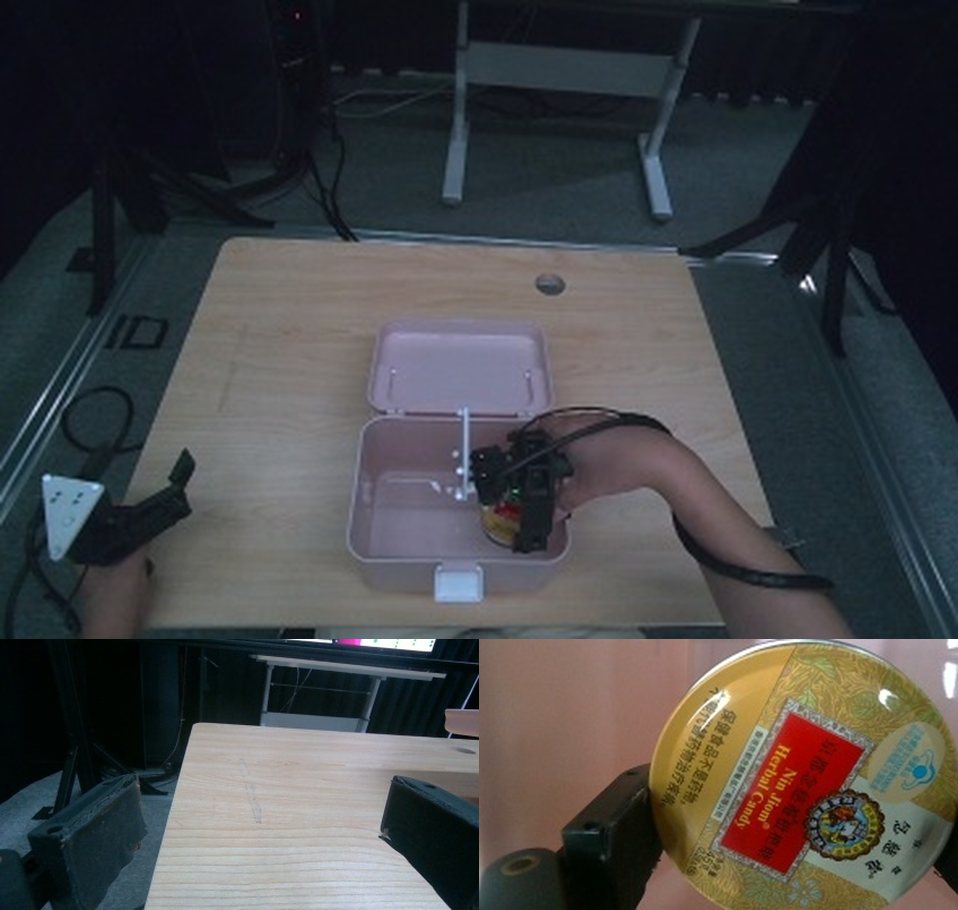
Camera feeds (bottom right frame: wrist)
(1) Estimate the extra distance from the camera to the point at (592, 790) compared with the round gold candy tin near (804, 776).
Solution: 14.2 cm.
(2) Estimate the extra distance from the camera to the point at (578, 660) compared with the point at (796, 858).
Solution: 11.0 cm.
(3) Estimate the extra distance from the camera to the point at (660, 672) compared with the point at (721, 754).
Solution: 10.9 cm.
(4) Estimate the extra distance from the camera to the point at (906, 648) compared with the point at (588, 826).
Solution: 8.8 cm.
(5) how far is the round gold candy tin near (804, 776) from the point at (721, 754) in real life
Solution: 1.8 cm.
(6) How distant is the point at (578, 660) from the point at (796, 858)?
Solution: 16.2 cm.
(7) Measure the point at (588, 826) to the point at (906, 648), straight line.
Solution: 16.1 cm.
